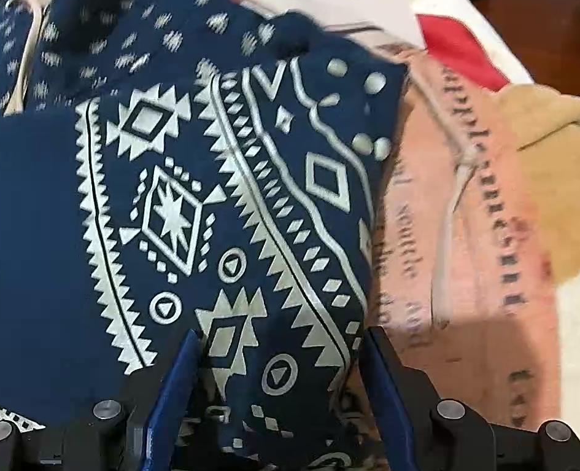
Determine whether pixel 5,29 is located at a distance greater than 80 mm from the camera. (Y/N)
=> Y
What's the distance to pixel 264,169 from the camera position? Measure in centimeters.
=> 13.1 cm
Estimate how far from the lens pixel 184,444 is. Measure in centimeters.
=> 10.4 cm
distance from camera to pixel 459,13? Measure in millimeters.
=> 257 mm
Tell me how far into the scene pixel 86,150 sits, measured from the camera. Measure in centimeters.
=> 14.7 cm
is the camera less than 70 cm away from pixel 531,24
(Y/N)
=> N
